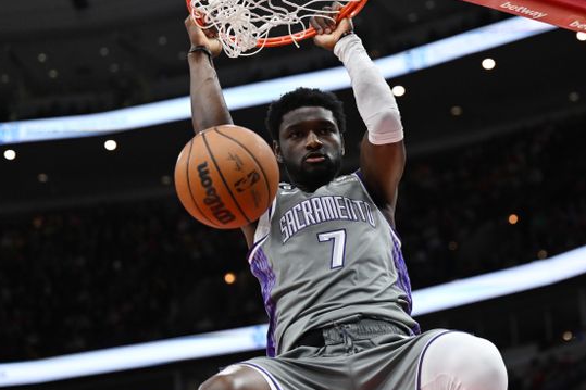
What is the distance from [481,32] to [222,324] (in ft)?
21.6

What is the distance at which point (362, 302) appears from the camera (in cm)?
377

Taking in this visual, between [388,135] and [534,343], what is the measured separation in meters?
15.5

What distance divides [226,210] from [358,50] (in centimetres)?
85

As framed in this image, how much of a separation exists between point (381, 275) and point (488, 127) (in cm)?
1810

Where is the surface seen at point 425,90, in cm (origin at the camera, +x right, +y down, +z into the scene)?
(241, -190, 2006)

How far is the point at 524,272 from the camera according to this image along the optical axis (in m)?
17.5

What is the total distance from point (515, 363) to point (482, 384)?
1554 cm

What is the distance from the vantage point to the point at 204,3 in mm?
5132

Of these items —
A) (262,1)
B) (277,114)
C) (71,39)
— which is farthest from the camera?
(71,39)

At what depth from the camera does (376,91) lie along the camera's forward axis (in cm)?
396

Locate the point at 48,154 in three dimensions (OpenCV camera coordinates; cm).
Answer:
(-448, -74, 2039)

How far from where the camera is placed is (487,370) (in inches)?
129

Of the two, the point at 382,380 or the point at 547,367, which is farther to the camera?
the point at 547,367

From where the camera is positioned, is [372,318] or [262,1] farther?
[262,1]

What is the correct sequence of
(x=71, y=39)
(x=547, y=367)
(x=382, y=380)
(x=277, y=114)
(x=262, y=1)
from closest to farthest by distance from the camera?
(x=382, y=380) < (x=277, y=114) < (x=262, y=1) < (x=547, y=367) < (x=71, y=39)

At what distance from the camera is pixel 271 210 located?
413 centimetres

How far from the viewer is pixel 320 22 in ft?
14.8

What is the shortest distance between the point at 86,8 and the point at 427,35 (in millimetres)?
6192

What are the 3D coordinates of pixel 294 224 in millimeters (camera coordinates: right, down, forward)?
(4, 107, 4024)

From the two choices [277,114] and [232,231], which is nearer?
[277,114]

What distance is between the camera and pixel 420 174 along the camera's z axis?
2076 centimetres

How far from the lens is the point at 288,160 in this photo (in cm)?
421
